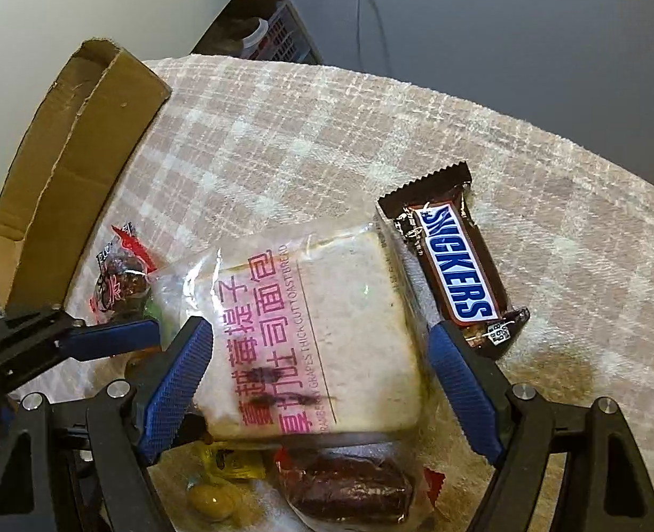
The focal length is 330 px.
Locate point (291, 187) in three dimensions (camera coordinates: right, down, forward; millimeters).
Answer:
(-19, -41, 170)

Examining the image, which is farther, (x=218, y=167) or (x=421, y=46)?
(x=421, y=46)

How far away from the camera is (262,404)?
0.123 metres

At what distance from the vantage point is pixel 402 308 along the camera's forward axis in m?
0.113

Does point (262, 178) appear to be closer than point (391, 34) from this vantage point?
Yes

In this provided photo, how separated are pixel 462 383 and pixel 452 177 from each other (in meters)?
0.084

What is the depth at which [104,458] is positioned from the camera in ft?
0.156

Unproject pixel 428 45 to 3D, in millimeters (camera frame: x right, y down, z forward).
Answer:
(211, -440, 533)

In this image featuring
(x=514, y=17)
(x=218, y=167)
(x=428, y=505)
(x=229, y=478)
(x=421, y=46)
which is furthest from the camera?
(x=421, y=46)

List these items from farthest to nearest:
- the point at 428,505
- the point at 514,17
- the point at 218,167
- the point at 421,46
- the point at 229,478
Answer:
the point at 421,46, the point at 514,17, the point at 218,167, the point at 229,478, the point at 428,505

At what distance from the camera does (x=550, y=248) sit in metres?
0.123

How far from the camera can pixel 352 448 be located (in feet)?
0.418

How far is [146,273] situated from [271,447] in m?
0.116

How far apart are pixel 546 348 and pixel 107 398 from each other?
0.160 metres

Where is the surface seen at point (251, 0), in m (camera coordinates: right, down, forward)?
(-0.160, -0.565, 0.523)

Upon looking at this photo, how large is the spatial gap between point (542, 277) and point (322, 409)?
10.7 cm

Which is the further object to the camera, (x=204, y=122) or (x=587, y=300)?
(x=204, y=122)

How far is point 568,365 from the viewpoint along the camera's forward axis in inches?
4.42

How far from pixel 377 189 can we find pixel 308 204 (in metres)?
0.036

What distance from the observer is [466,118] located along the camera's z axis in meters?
0.143

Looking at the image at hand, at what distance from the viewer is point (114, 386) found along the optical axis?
6.9 centimetres

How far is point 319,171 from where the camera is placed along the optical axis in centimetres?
16.6

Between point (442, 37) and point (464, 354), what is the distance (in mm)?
641
